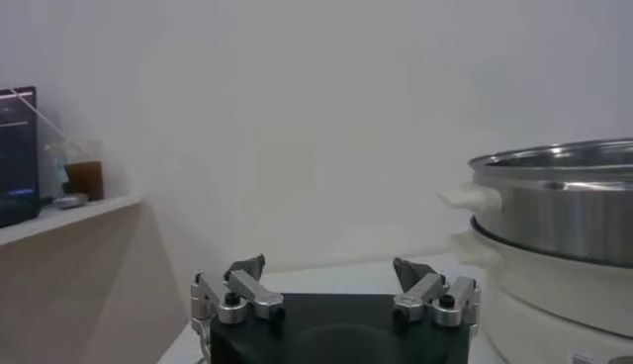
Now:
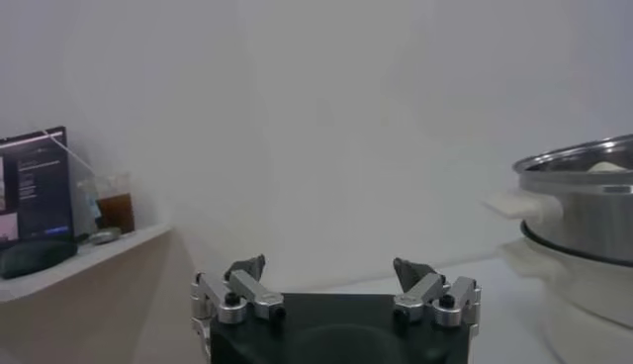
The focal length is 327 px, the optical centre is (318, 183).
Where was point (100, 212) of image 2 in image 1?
[68, 177]
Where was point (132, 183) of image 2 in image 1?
[103, 152]
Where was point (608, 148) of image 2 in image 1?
[556, 154]
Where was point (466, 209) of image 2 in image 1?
[432, 202]
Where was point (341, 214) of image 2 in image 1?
[312, 198]
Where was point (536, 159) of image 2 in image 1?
[491, 158]
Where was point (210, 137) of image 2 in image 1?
[187, 112]
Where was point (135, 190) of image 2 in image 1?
[107, 159]
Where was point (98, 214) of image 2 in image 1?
[65, 179]
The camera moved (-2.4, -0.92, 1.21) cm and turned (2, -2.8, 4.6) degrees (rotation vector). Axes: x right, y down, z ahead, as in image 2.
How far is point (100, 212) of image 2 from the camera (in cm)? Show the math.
Same point in image 1: (68, 177)
Lens distortion: small
Corrected for the turn = (68, 177) rotated by (-2, 2.8, -4.6) degrees = (93, 207)
Parallax in x = 93 - 100 = -7 px, too small to triangulate
Depth by eye ≈ 64.8 cm
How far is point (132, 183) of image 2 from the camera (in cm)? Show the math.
Same point in image 1: (103, 152)
Lens distortion: small
Corrected for the turn = (103, 152) rotated by (-2, 2.8, -4.6) degrees = (124, 180)
Parallax in x = 124 - 132 = -8 px, too small to triangulate
Depth by eye ≈ 72.6 cm
